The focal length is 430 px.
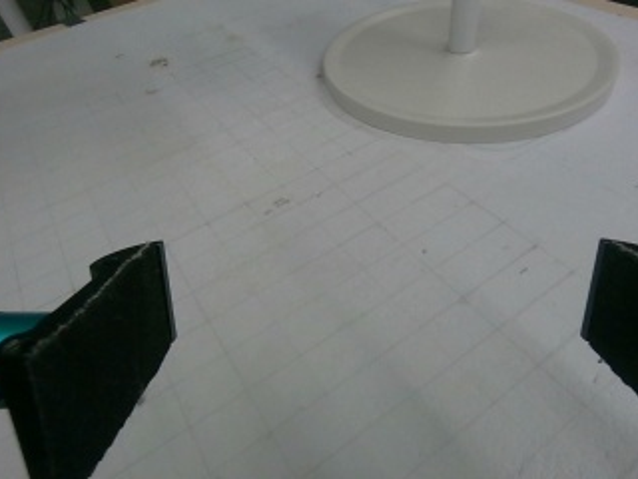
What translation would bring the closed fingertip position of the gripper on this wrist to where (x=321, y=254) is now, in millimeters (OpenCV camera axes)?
(-10, 1, 97)

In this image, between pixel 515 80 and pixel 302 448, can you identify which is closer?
pixel 302 448

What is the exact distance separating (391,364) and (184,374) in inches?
3.23

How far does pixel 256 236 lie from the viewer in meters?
0.223

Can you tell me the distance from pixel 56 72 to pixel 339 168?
31.5cm

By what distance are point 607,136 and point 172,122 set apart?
281mm

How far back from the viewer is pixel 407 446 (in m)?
0.144

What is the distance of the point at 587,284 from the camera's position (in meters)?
0.179

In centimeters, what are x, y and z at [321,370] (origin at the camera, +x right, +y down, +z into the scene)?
(0.1, 5.0, 16.8)

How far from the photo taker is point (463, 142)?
0.256 metres

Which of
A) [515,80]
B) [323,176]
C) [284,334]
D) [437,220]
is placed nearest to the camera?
[284,334]

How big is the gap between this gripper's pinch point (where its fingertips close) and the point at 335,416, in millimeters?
71

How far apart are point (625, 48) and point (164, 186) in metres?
0.342

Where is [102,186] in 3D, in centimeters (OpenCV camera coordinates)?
(-13.3, -3.3, 27.0)

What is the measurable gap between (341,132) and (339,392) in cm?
17.2

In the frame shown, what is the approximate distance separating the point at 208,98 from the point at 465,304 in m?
0.250

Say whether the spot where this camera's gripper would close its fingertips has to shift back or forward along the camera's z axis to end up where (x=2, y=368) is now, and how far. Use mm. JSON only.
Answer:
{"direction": "back", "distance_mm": 59}

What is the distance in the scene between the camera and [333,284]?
0.643ft

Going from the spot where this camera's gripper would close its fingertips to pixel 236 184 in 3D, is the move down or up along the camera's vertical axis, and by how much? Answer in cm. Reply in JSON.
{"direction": "up", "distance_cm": 3.8}

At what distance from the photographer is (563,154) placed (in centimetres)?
23.8

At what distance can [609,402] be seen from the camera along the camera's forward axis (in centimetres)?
14.5

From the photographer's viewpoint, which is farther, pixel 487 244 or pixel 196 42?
pixel 196 42

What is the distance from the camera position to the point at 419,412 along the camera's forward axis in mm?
152

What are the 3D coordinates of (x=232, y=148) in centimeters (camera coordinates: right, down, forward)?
(-5.6, -5.9, 28.2)

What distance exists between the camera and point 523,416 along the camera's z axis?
0.146 m

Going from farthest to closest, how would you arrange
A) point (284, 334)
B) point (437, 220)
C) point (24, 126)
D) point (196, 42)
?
point (196, 42)
point (24, 126)
point (437, 220)
point (284, 334)

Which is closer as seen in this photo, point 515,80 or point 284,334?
point 284,334
